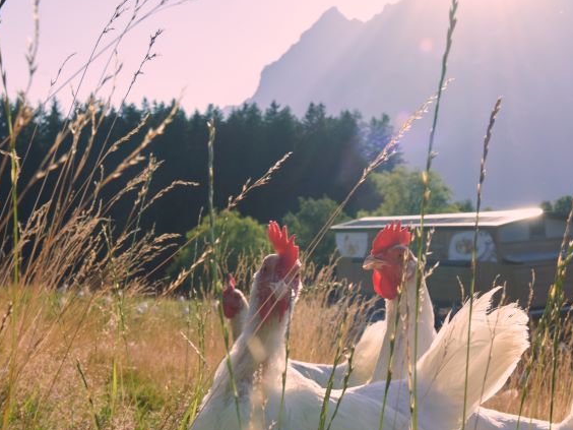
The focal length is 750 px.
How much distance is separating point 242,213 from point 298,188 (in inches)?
170

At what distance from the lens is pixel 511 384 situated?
6.72m

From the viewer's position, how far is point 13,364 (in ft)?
5.95

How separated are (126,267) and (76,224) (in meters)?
0.50

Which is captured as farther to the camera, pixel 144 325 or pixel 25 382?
pixel 144 325

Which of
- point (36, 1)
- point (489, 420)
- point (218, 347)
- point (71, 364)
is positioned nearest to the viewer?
point (36, 1)

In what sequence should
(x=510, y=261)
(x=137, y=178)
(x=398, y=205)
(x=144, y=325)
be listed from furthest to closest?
1. (x=398, y=205)
2. (x=510, y=261)
3. (x=144, y=325)
4. (x=137, y=178)

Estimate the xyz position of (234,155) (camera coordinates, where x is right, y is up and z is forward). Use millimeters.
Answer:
(-2788, 3244, 41848)

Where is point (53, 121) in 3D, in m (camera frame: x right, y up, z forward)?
(-9.92, 3.95, 33.63)

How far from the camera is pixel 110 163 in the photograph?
28.7m

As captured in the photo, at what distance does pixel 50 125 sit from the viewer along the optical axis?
3389 centimetres

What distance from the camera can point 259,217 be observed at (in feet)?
129

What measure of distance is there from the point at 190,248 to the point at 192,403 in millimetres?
14041

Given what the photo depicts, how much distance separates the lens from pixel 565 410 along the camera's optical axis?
5.57 m

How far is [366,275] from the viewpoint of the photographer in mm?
20796

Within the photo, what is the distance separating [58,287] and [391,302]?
197 centimetres

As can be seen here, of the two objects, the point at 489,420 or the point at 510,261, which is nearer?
the point at 489,420

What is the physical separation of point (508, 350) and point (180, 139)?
36477mm

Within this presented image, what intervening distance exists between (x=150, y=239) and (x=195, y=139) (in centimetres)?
3390

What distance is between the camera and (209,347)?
21.9 ft

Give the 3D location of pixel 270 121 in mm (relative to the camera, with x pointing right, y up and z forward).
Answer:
(-810, 5270, 43271)

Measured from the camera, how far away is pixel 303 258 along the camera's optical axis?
3.40 meters

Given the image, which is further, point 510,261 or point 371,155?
point 371,155
